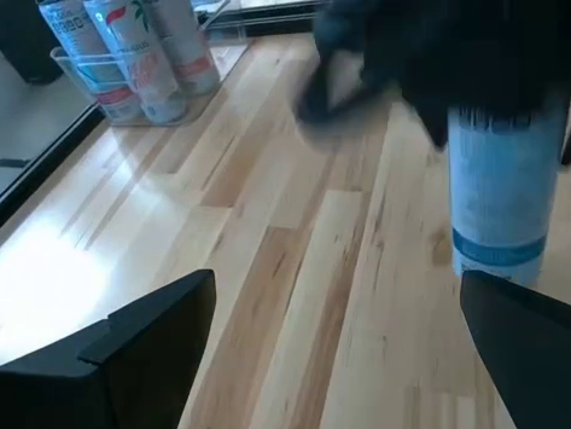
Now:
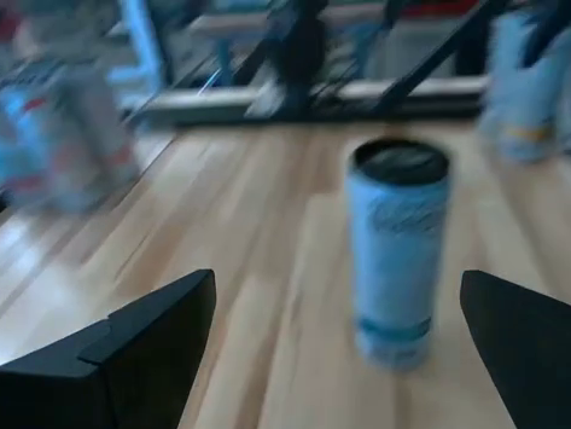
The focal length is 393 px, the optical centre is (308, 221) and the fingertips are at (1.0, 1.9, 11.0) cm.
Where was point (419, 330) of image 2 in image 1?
[529, 251]
